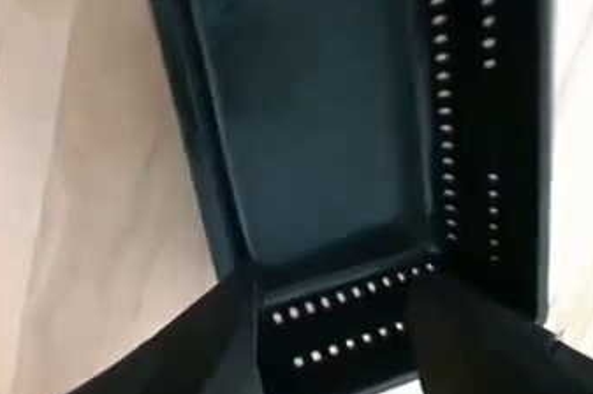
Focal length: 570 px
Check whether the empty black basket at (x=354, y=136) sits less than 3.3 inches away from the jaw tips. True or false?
False

